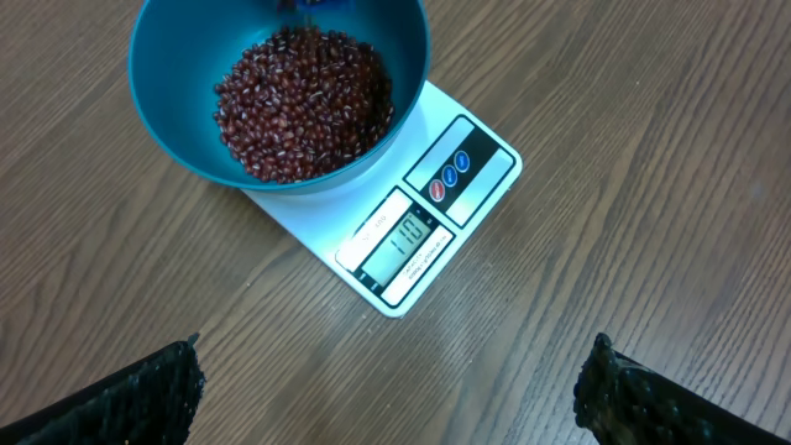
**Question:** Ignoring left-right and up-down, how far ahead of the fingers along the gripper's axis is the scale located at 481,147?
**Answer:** 8.6 inches.

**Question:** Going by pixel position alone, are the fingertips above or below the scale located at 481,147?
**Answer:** Below.

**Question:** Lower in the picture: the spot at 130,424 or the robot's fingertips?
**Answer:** The spot at 130,424.

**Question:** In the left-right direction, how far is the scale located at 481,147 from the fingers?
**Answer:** Right: 2.4 inches.

